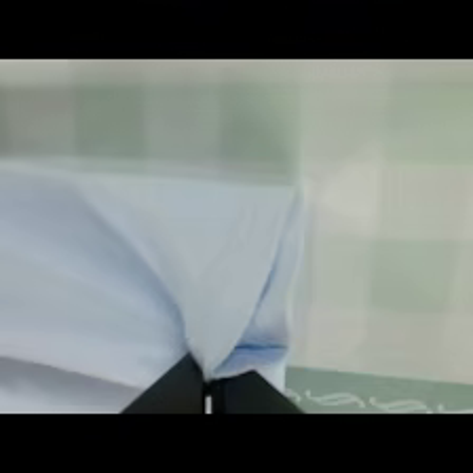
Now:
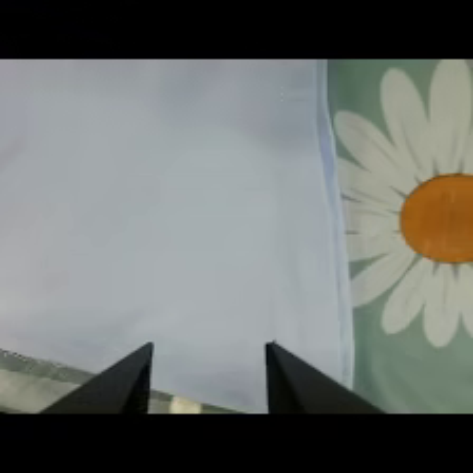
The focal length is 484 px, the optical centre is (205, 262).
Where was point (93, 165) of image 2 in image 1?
out of view
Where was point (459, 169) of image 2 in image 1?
out of view
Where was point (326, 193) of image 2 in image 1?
out of view
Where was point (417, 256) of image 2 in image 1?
out of view
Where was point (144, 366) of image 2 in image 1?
on the gripper
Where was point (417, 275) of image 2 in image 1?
out of view
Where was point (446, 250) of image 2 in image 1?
out of view
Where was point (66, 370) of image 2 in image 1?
out of view
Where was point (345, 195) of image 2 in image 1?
out of view
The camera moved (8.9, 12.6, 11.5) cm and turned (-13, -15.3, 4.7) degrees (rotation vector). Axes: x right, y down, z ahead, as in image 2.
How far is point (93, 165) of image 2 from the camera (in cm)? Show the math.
Match in image 1: out of view, so can't triangulate
Estimated depth ≈ 26.2 cm
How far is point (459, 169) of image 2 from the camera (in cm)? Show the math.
Match in image 1: out of view, so can't triangulate
Estimated depth ≈ 19.1 cm
